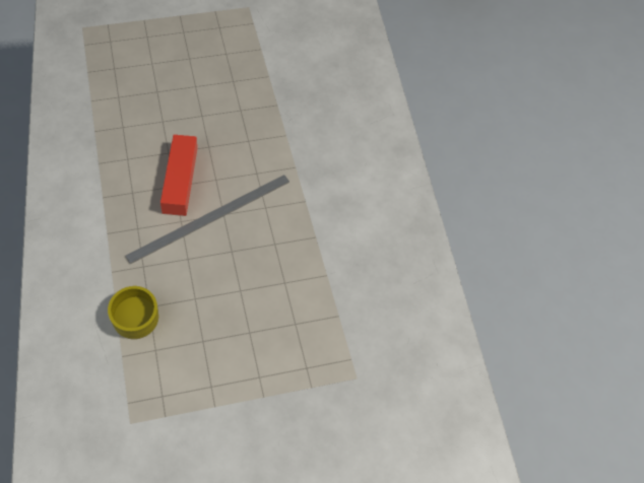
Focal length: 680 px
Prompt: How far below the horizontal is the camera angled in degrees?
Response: 60°

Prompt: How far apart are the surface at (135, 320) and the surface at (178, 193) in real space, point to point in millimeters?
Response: 182 millimetres

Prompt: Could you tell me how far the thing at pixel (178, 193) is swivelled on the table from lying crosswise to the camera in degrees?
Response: 88°

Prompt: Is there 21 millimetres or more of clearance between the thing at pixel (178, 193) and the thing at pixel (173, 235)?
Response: No

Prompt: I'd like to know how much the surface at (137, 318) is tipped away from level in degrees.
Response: 0°

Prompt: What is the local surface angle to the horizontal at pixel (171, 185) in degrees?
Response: 0°

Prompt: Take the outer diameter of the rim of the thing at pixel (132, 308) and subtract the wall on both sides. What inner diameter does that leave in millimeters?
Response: 52 millimetres

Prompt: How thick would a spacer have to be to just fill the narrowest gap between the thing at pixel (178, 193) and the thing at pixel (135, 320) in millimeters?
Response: 126 millimetres

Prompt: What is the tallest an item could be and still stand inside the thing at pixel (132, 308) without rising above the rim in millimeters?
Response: 23 millimetres

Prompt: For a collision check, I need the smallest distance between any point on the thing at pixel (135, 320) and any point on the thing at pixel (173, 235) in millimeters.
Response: 48 millimetres

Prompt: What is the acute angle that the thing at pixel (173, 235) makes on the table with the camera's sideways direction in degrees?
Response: 35°

